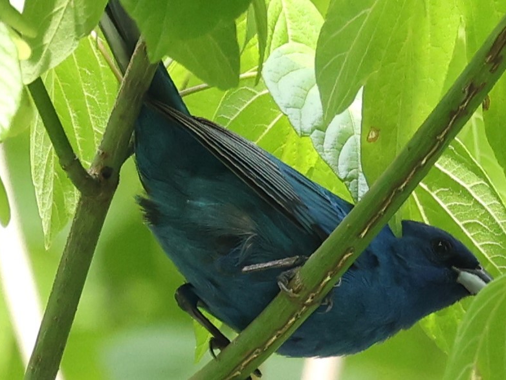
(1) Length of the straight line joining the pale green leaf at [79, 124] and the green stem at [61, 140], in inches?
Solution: Approximately 2.9 inches.
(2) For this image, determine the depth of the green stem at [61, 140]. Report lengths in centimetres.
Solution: Approximately 28.0 centimetres.
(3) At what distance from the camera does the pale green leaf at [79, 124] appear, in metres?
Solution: Approximately 0.352 metres.
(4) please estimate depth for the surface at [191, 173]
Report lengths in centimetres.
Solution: Approximately 40.3 centimetres.
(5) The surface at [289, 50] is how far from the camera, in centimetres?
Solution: Approximately 33.3 centimetres.
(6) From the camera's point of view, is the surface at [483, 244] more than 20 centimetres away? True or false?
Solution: True.
